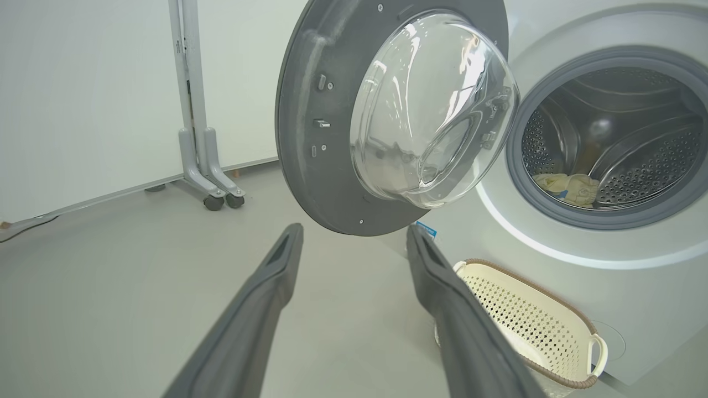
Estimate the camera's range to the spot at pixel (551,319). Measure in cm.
59.7 centimetres
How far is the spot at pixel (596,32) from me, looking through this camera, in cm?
43.5 centimetres
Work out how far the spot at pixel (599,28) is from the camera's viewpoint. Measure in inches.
17.0 inches
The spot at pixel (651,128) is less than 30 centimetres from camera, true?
No
